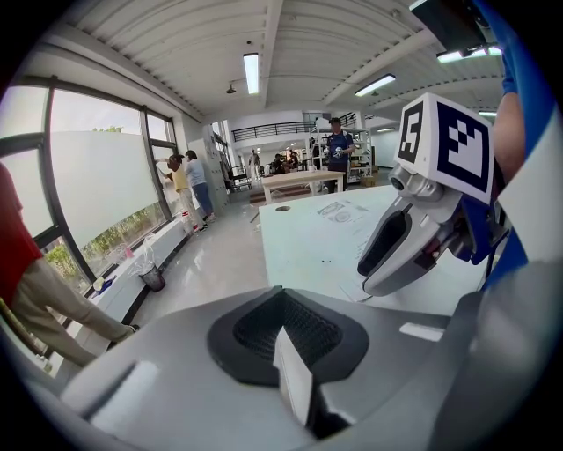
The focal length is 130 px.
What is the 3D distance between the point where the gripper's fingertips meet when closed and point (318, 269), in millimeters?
109

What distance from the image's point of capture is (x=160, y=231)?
1629 mm

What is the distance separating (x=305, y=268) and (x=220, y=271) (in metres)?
1.456

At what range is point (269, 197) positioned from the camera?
1473 mm

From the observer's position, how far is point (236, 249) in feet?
5.664

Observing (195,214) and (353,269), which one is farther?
(195,214)

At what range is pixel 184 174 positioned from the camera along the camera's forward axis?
6.635 ft

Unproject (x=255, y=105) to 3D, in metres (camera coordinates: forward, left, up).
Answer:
(3.110, 0.753, 3.468)

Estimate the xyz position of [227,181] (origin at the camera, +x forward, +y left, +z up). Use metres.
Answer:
(4.196, 1.818, 1.416)

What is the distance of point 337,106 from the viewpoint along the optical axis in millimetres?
3317

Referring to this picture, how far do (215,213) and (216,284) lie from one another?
2.222 metres

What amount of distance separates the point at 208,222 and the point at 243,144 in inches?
142.93

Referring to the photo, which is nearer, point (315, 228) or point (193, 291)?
point (315, 228)

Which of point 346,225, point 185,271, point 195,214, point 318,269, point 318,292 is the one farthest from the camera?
point 195,214

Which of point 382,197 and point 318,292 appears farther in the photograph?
point 382,197

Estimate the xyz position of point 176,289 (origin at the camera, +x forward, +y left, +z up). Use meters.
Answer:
(1.137, 1.147, -0.731)

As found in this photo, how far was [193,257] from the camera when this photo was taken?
1.640m

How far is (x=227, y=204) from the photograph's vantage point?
3.612m

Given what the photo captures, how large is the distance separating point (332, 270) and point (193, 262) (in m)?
1.905

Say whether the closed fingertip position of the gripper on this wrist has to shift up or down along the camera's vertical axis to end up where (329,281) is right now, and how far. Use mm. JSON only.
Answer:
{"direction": "down", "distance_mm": 32}

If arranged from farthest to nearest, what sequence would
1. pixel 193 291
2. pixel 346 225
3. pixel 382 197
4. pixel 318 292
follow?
pixel 193 291 → pixel 382 197 → pixel 346 225 → pixel 318 292

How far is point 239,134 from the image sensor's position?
4.470 meters

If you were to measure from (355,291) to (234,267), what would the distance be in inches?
57.95

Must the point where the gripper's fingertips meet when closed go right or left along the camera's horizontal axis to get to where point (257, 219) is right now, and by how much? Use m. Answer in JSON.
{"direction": "left", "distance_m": 0.467}

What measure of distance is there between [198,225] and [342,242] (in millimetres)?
2530

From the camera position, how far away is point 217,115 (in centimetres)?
308.5

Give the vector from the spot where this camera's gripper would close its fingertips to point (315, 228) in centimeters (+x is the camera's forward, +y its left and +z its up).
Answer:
(21.7, -7.8, 3.9)
